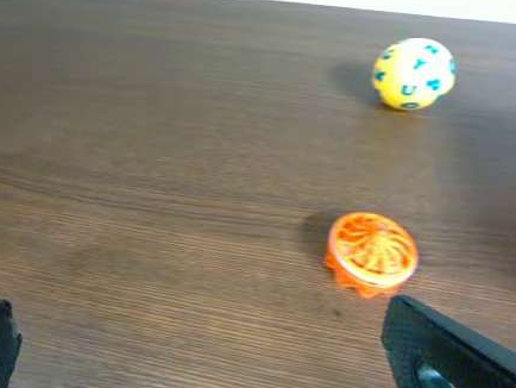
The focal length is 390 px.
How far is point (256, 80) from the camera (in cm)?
41.2
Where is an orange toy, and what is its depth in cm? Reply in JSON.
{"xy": [371, 258], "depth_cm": 23.4}
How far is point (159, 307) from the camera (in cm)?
23.7
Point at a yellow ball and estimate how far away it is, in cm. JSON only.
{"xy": [413, 72], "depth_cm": 33.4}
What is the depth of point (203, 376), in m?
0.211
